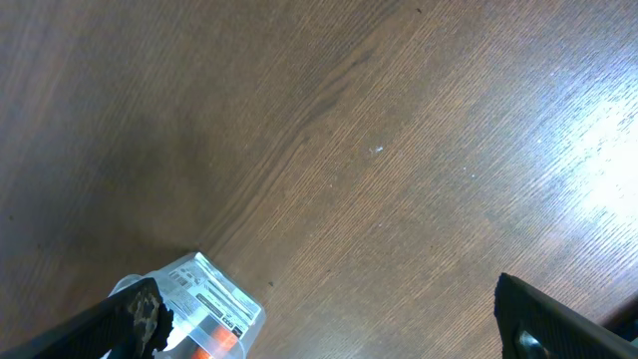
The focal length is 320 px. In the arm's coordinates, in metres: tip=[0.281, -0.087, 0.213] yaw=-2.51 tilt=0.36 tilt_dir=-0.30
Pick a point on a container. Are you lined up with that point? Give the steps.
Container: pixel (220, 315)
Going straight down, the gripper lands at: (367, 182)
Error right in the picture ≈ -0.126 m
Error up in the picture ≈ -0.120 m
Picture right, in the arm's axes = (cos(yaw), sin(yaw)) = (cos(-2.51), sin(-2.51)) = (-0.807, -0.590)
Picture up, in the arm's axes = (-sin(yaw), cos(yaw)) = (0.590, -0.807)
Move = error right · picture right + error up · picture up = -0.126 · (-0.807, -0.590) + (-0.120) · (0.590, -0.807) = (0.031, 0.171) m
Target = tip + move = (0.281, -0.087) + (0.031, 0.171) = (0.312, 0.084) m
Length of the move = √(0.031² + 0.171²) = 0.174 m
Lined up (within 0.02 m)? 0.174 ≥ 0.02, so no
